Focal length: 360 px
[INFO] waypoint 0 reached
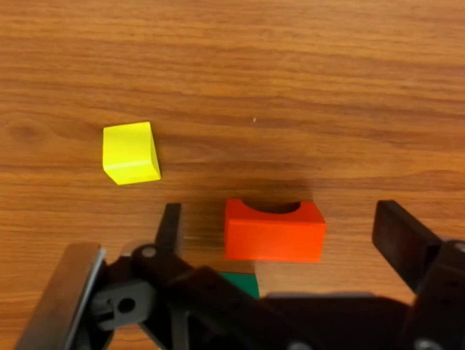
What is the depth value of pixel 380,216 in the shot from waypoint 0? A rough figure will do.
I'd estimate 16 cm.

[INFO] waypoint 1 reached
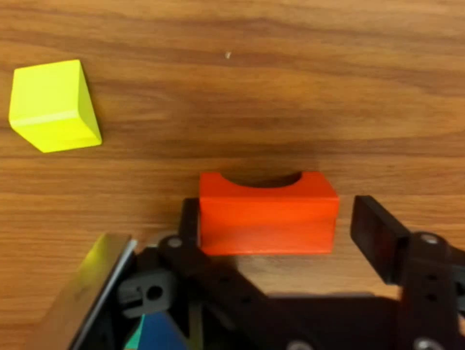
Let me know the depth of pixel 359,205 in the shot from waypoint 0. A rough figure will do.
Close to 24 cm.

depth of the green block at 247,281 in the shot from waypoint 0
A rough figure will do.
It's roughly 25 cm from the lens.

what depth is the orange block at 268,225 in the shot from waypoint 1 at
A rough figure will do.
The orange block at 268,225 in the shot from waypoint 1 sits about 15 cm away.

